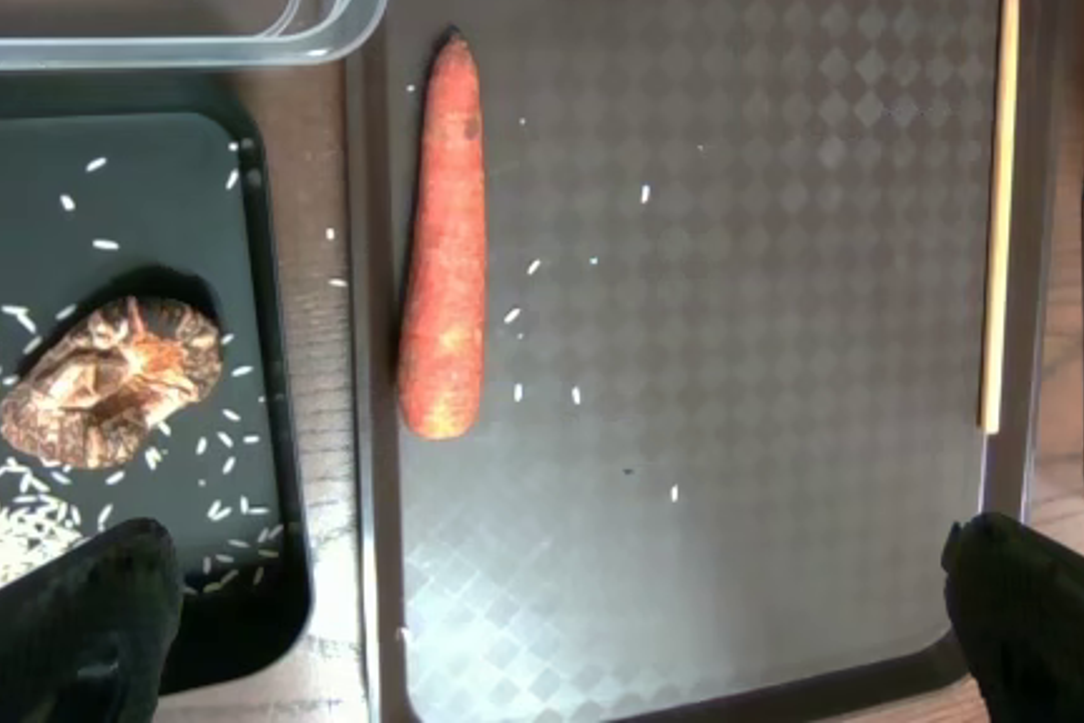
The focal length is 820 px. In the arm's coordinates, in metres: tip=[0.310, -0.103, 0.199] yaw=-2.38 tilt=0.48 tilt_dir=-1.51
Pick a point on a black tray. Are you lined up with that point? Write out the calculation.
Black tray: pixel (656, 548)
Spot straight below the gripper: (383, 313)
Gap right in the image ≈ 0.109 m
Gap up in the image ≈ -0.103 m
Image right, in the arm's axes = (cos(yaw), sin(yaw)) = (cos(-2.38), sin(-2.38)) = (-0.724, -0.690)
Image up, in the arm's axes = (-sin(yaw), cos(yaw)) = (0.690, -0.724)
Move = gap right * image right + gap up * image up = 0.109 * (-0.724, -0.690) + (-0.103) * (0.690, -0.724) = (-0.150, -0.001) m
New position = tip + move = (0.310, -0.103) + (-0.150, -0.001) = (0.160, -0.104) m
Distance to move = sqrt((-0.150)^2 + (-0.001)^2) = 0.150 m
Lined up (within 0.02 m)? 0.150 >= 0.02, so no
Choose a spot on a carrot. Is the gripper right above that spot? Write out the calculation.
Carrot: pixel (445, 307)
Spot straight below the gripper: (383, 313)
Gap right in the image ≈ 0.019 m
Gap up in the image ≈ 0.004 m
Image right, in the arm's axes = (cos(yaw), sin(yaw)) = (cos(-2.38), sin(-2.38)) = (-0.724, -0.690)
Image up, in the arm's axes = (-sin(yaw), cos(yaw)) = (0.690, -0.724)
Move = gap right * image right + gap up * image up = 0.019 * (-0.724, -0.690) + 0.004 * (0.690, -0.724) = (-0.011, -0.016) m
New position = tip + move = (0.310, -0.103) + (-0.011, -0.016) = (0.299, -0.119) m
Distance to move = sqrt((-0.011)^2 + (-0.016)^2) = 0.019 m
Lined up (within 0.02 m)? 0.019 < 0.02, so yes
